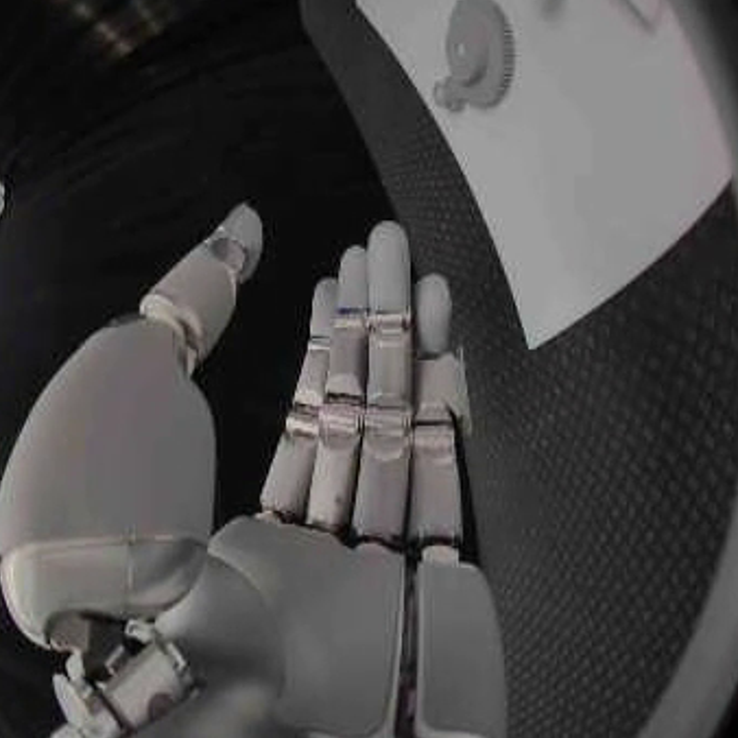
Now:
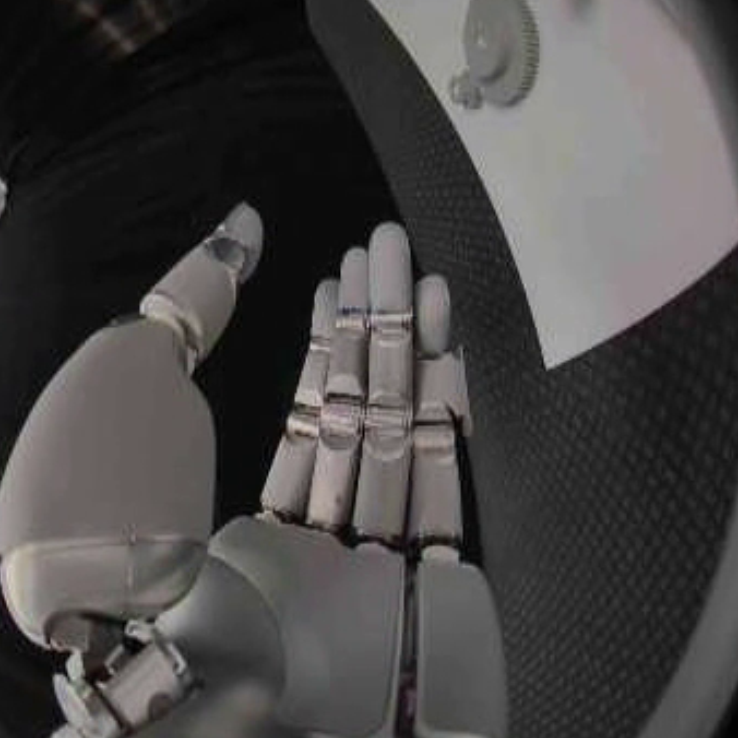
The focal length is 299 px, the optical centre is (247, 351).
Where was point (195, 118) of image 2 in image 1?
[192, 119]
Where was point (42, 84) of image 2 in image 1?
[40, 86]
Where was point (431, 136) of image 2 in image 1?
[419, 137]
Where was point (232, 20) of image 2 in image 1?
[228, 21]
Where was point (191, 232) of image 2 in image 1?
[190, 232]
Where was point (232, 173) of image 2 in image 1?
[229, 173]
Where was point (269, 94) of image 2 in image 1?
[265, 94]
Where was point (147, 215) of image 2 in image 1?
[145, 215]
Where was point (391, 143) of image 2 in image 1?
[383, 143]
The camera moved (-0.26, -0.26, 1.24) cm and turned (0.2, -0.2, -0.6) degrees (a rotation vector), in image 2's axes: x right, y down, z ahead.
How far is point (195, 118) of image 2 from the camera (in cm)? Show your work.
Same point in image 1: (192, 119)
Lens distortion: too large to triangulate
Estimated depth ≈ 109.2 cm
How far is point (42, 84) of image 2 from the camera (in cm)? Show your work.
Same point in image 1: (40, 86)
Lens distortion: too large to triangulate
Estimated depth ≈ 112.7 cm
